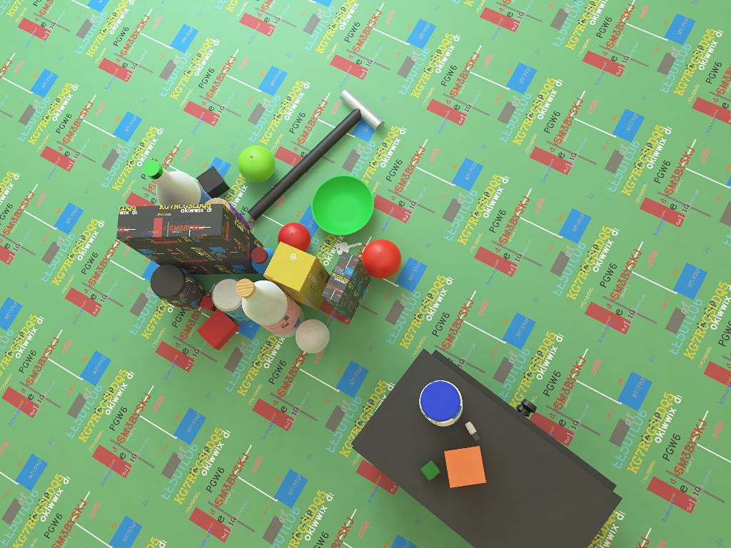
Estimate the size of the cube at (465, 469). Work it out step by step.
Actual size ≈ 5.2 cm
Endpoints: (462, 449), (468, 485)
Size in the image = sqrt((468 - 462)^2 + (485 - 449)^2) = 36 px
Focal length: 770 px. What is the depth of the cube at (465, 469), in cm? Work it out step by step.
Distance from the camera = focal length * actual size / size in the image = 770 * 5.2 / 36 = 111.2 cm
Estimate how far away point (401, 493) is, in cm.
146.1
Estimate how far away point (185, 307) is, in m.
1.565
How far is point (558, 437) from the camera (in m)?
1.448
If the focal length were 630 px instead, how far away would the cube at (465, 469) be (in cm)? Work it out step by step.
Distance from the camera = focal length * actual size / size in the image = 630 * 5.2 / 36 = 91.0 cm
